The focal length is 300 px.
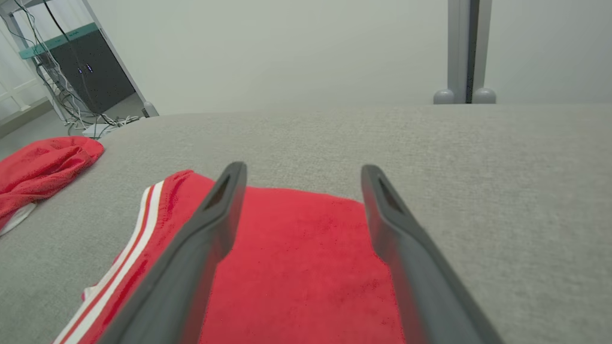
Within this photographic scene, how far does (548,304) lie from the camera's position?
0.461ft

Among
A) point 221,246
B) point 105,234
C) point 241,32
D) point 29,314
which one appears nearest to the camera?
point 221,246

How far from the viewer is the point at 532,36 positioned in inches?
18.06

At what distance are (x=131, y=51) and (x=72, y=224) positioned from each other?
2.586ft

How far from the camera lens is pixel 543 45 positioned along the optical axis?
0.459 metres

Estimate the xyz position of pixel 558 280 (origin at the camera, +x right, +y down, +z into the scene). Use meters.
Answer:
(0.130, 0.056, 0.148)

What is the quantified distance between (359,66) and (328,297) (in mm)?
550

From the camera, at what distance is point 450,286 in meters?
0.066

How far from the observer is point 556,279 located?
0.148 meters

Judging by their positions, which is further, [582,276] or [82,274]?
[82,274]

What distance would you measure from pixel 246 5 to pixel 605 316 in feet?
2.362

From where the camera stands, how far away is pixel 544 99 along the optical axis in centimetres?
51.3

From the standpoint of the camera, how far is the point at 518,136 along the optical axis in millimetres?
241

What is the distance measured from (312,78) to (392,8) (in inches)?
9.06

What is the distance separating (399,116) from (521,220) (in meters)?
0.171

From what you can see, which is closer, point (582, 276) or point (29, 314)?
point (582, 276)

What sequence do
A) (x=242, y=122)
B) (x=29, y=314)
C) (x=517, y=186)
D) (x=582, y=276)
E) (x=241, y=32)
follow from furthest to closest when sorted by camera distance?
(x=241, y=32) → (x=242, y=122) → (x=29, y=314) → (x=517, y=186) → (x=582, y=276)

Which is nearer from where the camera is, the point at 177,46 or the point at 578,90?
the point at 578,90

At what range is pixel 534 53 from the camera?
473 millimetres

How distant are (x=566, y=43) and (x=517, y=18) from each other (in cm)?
8.7

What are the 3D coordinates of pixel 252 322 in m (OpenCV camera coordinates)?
(-0.030, 0.083, 0.166)

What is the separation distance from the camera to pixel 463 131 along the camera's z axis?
263 mm

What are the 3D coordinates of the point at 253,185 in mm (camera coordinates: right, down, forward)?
(-49, 12, 272)
